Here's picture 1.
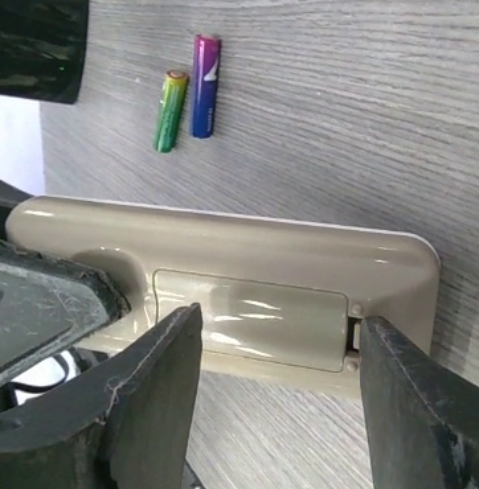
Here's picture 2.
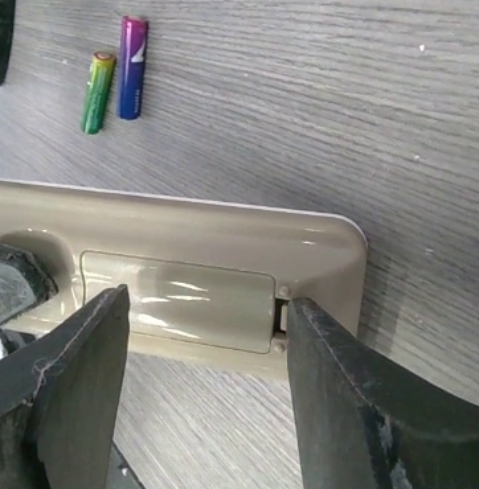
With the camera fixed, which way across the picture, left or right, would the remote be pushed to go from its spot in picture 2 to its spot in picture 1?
right

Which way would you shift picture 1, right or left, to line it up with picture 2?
left

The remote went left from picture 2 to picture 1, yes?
no

